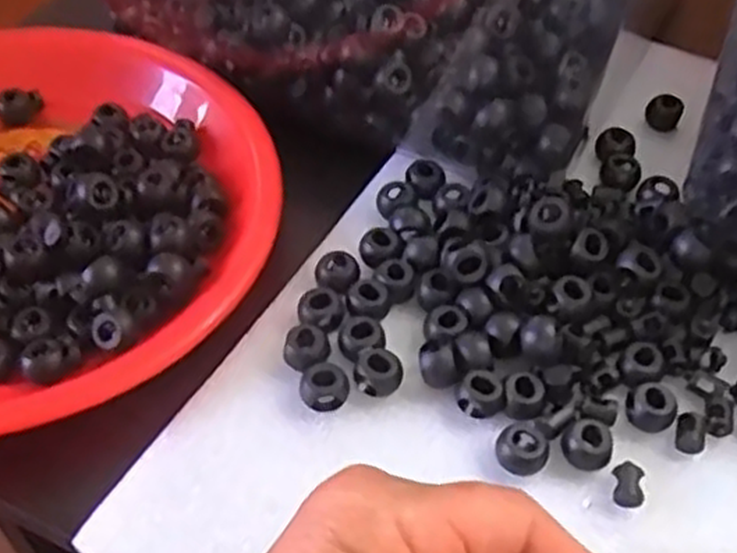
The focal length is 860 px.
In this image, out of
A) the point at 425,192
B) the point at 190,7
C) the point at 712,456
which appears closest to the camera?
the point at 712,456

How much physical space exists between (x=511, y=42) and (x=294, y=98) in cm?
10.2

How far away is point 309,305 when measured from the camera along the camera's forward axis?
12.88 inches

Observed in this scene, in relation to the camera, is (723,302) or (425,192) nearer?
(723,302)

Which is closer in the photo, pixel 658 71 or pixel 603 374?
pixel 603 374

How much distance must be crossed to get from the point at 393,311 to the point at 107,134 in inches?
6.33

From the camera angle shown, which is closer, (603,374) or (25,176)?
(603,374)

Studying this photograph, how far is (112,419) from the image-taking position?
29.7 centimetres

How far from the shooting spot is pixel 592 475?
29.7 cm

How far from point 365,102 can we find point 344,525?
233 mm

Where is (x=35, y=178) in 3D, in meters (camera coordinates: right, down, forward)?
(-0.148, -0.043, 0.382)

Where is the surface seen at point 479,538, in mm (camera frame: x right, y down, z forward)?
(28, 67, 218)

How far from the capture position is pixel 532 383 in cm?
30.9

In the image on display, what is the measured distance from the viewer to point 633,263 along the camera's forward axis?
33.3cm

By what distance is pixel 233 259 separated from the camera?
0.34 m

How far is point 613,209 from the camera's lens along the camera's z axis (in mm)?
374

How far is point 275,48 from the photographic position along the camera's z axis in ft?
1.30

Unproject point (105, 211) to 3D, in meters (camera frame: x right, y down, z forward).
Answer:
(-0.109, -0.027, 0.356)

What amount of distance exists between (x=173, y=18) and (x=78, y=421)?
8.86 inches

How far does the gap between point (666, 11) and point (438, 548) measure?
35.3 cm

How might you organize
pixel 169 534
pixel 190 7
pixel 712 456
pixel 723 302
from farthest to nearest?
pixel 190 7
pixel 723 302
pixel 712 456
pixel 169 534

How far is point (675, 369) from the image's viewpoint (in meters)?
0.32

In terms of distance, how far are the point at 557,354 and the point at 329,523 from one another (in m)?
0.14
